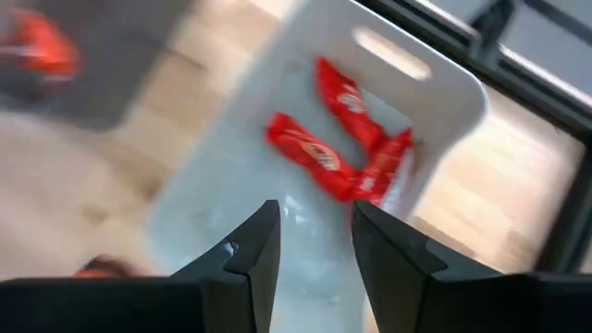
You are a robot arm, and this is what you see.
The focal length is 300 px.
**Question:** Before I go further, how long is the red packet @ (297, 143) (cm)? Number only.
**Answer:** 8.2

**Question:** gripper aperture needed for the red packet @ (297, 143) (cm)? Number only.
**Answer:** 2.5

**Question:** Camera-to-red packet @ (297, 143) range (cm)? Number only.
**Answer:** 23.4

